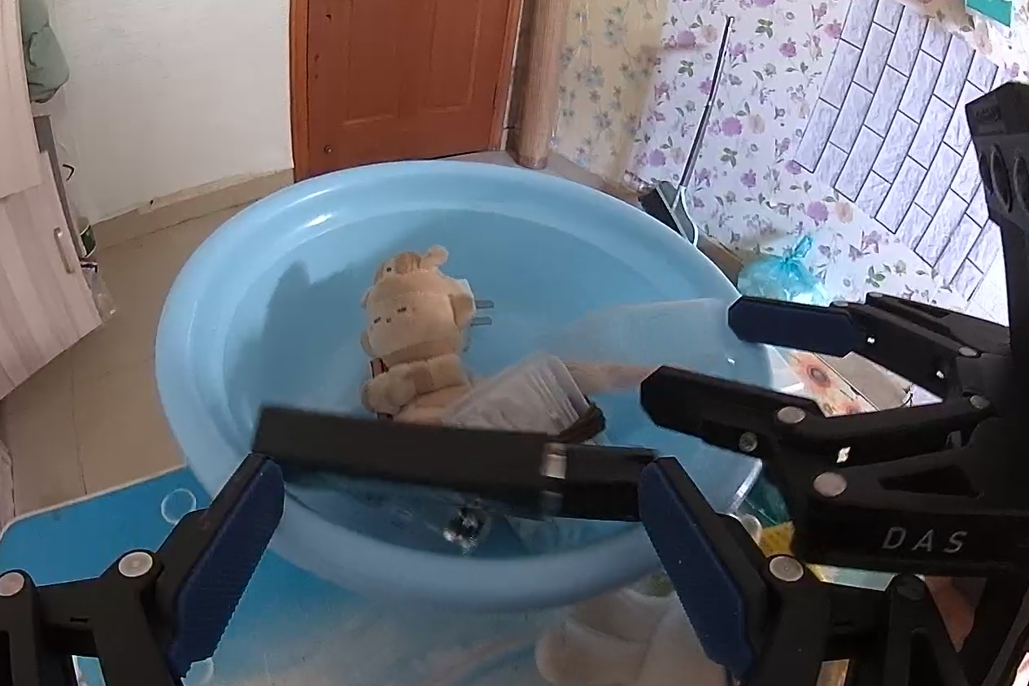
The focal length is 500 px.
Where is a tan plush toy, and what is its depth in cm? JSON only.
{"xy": [412, 333], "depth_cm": 21.5}
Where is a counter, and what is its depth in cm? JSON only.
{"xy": [74, 535], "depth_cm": 17.6}
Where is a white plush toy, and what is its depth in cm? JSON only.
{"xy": [636, 682], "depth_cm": 13.2}
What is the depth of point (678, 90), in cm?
134.6
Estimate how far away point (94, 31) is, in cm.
87.2
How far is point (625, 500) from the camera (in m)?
0.117
